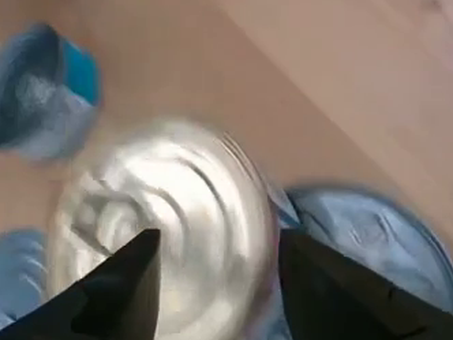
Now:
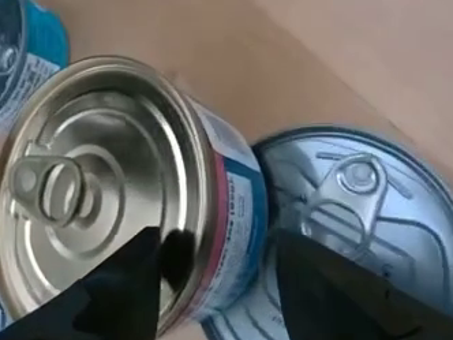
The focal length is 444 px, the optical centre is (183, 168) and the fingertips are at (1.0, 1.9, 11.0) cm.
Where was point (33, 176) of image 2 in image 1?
[93, 212]
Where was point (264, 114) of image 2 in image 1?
[288, 165]
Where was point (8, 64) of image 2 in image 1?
[42, 96]
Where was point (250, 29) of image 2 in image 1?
[276, 91]
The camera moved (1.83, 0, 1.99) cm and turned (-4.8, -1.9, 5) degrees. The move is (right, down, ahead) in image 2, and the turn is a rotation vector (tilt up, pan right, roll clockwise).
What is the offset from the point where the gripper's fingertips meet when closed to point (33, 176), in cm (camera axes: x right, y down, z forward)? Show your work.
In image 1: (93, 212)
Lens distortion: small
Corrected for the turn = (93, 212) rotated by (4.8, 1.9, -5) degrees = (111, 181)
Disparity in x = 111 − 33 = 78 px
Pixels from centre = 111 − 183 = -72 px
Depth = (focal length × move right − pixels from centre × move ahead) ÷ disparity = (444 × 1.83 − (-72) × 1.99) ÷ 78 = (812.52 − (-143.28)) ÷ 78 = 955.8 ÷ 78 = 12.3 cm
Right of the camera = (x − centre x) × depth ÷ focal length = (33 − 183) × 12.3 ÷ 444 = -4.2 cm
Down from the camera = (y − centre y) × depth ÷ focal length = (176 − 168) × 12.3 ÷ 444 = 0.2 cm
From the fingertips = (right, down, depth) − fingertips = (-4.2, 0.2, 12.3) − (1.0, 1.9, 11.0) = (-5.2, -1.7, 1.3) cm
If I closed now, would that point be between the fingertips? no
